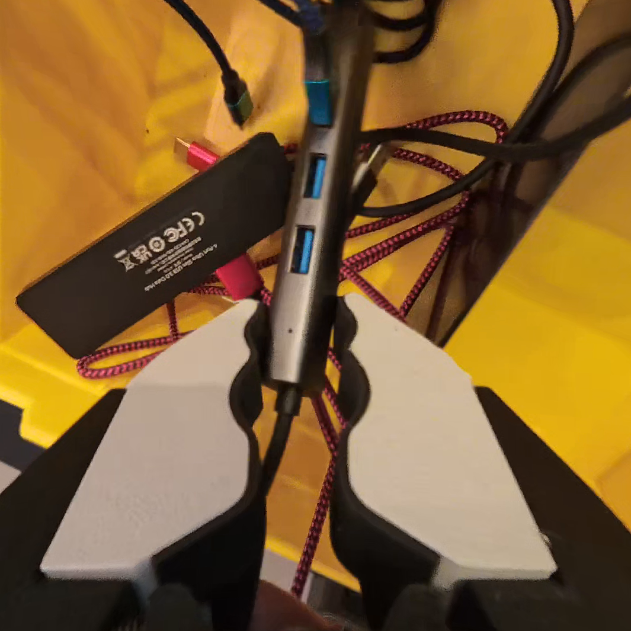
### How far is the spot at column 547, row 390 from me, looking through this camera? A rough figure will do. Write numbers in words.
Twenty-two centimetres.

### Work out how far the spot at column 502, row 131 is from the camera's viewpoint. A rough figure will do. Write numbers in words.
Seventeen centimetres.

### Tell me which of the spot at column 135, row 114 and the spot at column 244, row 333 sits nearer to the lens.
The spot at column 244, row 333.

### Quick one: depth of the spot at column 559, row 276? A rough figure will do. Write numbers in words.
Twenty centimetres.

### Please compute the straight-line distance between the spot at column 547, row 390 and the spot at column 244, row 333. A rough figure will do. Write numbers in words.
Seventeen centimetres.

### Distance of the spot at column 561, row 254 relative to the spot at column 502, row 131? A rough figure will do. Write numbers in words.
Six centimetres.

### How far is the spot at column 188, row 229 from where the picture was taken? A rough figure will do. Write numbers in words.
Seventeen centimetres.

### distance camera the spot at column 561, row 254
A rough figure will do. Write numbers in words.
Nineteen centimetres.

